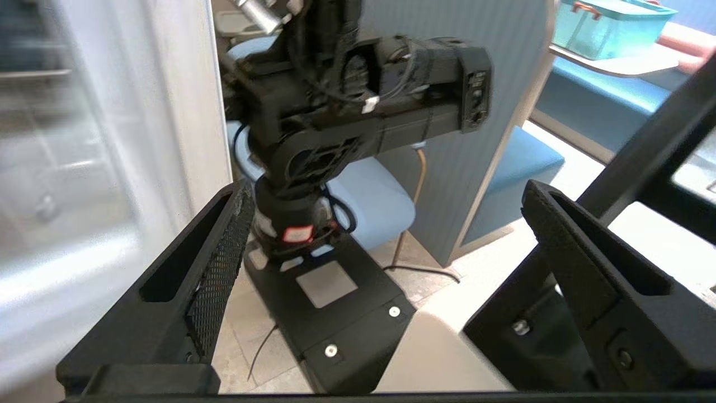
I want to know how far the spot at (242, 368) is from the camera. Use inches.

48.4

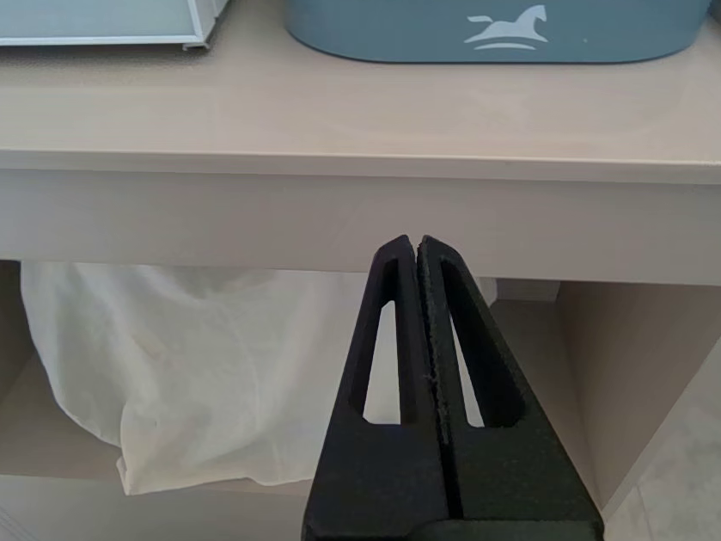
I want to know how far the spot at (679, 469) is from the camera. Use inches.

42.7

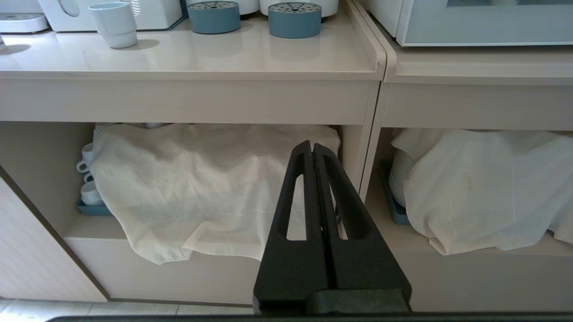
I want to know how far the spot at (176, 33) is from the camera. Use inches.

26.4

